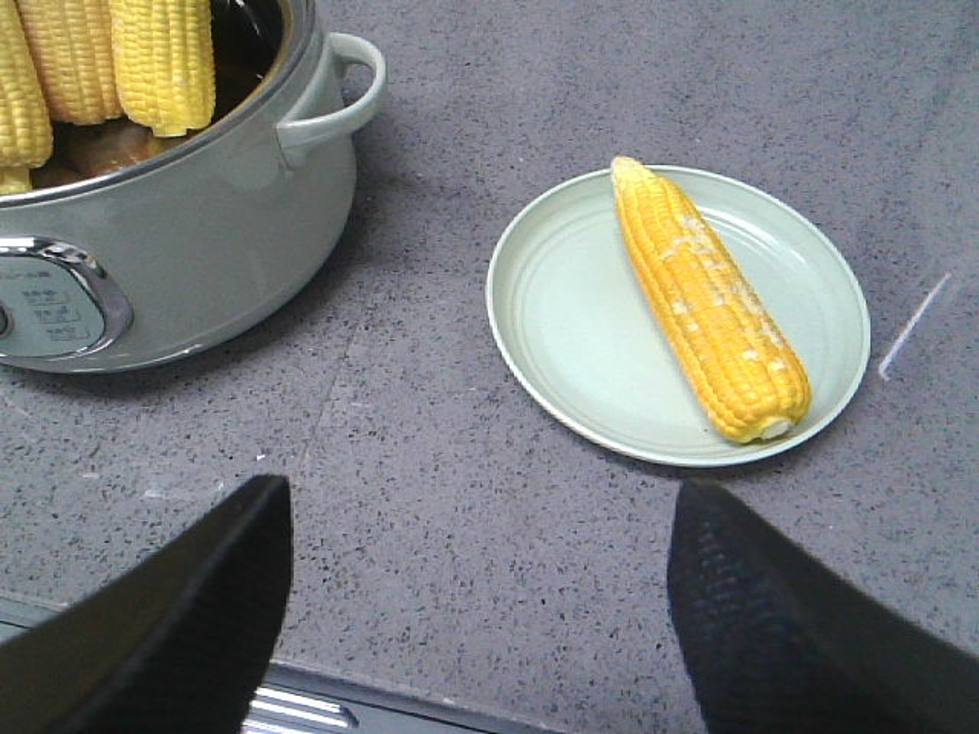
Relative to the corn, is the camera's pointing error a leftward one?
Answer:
yes
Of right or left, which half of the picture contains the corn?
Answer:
right
